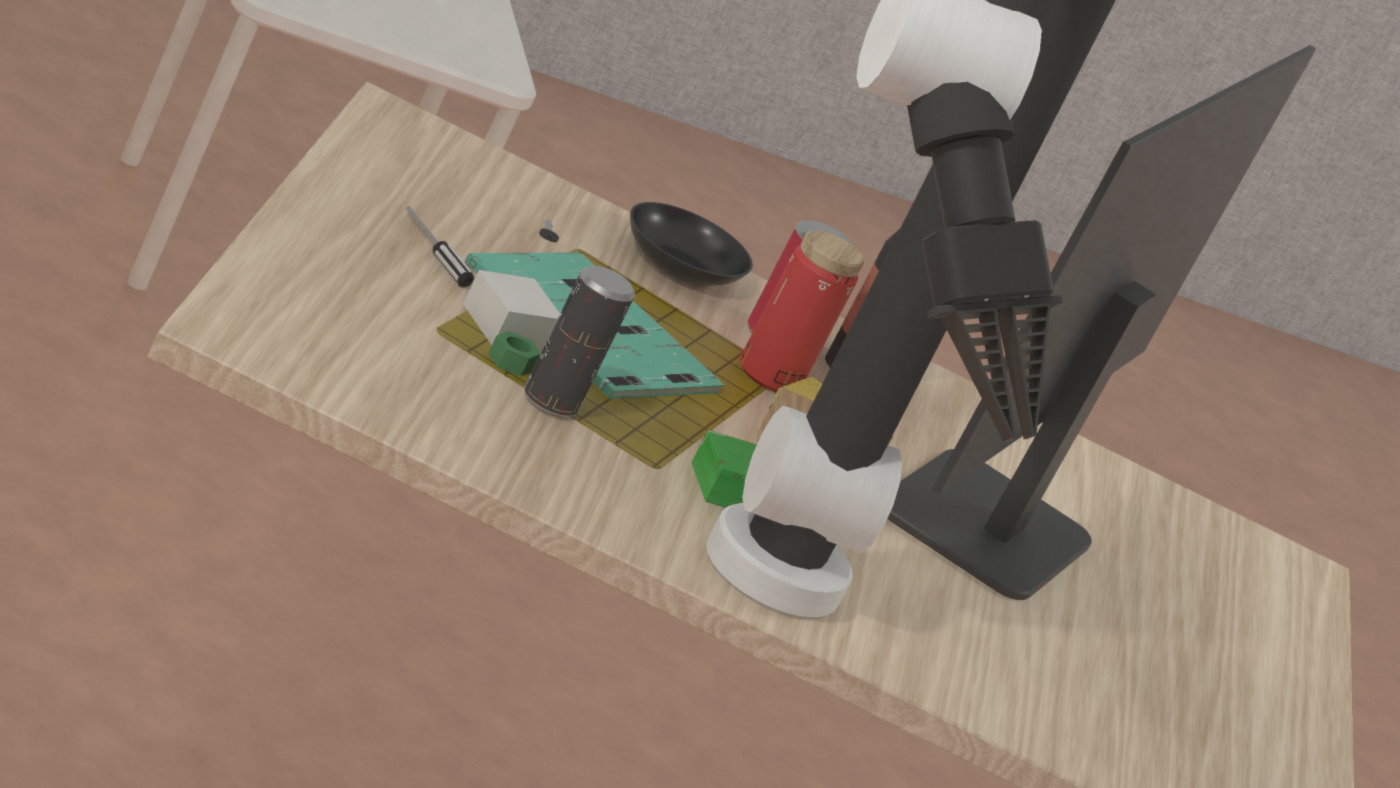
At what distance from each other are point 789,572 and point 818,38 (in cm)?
335.0

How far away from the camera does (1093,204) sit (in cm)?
295.6

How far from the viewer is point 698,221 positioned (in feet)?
11.956

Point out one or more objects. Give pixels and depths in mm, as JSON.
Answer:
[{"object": "nut", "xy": [514, 353], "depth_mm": 3211}, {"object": "block", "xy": [511, 307], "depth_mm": 3244}]

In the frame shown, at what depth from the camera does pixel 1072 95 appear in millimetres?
6442

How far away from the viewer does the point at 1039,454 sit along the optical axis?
10.871 feet

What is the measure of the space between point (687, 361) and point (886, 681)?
0.481 metres

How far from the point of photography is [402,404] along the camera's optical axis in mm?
3078

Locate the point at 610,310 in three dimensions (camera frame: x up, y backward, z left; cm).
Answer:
(7.4, -313.3, 7.9)

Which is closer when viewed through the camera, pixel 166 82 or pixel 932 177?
pixel 932 177

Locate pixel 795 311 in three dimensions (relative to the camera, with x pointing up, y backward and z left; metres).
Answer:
(0.079, -3.393, -0.091)

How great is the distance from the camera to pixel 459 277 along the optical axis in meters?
3.323

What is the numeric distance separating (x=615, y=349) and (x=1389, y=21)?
3.466 metres

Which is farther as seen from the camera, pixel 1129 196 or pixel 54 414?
pixel 54 414

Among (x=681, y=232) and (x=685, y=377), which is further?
(x=681, y=232)

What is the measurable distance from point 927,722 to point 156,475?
67.48 inches

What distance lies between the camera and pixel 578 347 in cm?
314.7

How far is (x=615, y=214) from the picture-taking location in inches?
143.40
